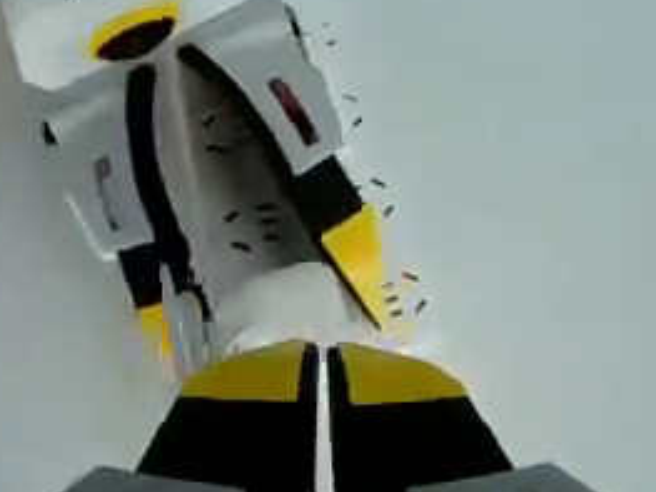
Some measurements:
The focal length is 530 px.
Do you think the strip located at [238, 221] or the round white desk located at [594, 198] is closer to the camera?
A: the strip B: the round white desk

A

How far away from the viewer does the surface at [559, 153] sit?
A: 30.0 centimeters B: 17.2 centimeters

A

Find how much deeper the surface at [609, 428] is than the surface at [210, 171] in this image.
A: 16.4 centimeters B: 3.7 centimeters C: 7.8 centimeters

B

I'm trying to figure out if the surface at [652, 33] or the surface at [215, 186] is closer to the camera. Which?
A: the surface at [652, 33] B: the surface at [215, 186]

B

What's the camera's distance to the surface at [6, 76]?
A: 23.4 centimeters B: 41.9 centimeters

A

How far away from the viewer does the surface at [31, 233] sit?
A: 22.2 centimeters B: 43.6 centimeters

A

The surface at [559, 153] from the round white desk located at [594, 198], distance?
A: 3.7 centimeters B: 7.7 centimeters

A

